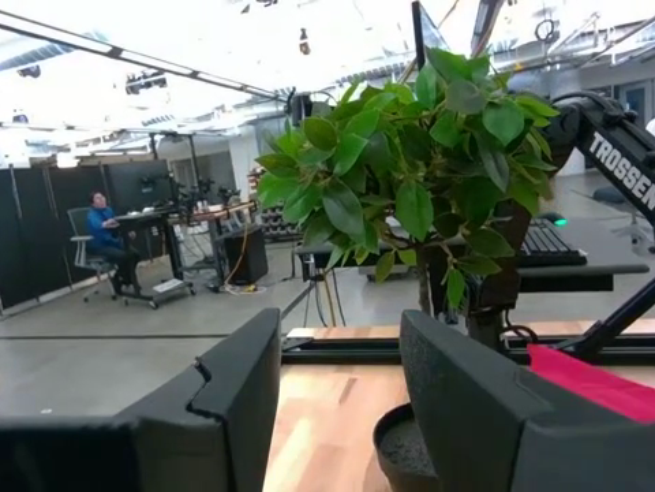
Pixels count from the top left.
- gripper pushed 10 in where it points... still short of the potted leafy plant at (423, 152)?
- no
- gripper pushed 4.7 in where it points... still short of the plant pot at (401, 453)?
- yes
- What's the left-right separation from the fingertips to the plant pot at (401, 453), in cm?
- right 9.2 cm
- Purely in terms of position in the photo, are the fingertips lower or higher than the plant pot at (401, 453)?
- higher
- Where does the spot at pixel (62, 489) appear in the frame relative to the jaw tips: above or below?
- below
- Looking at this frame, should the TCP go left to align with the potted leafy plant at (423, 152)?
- no
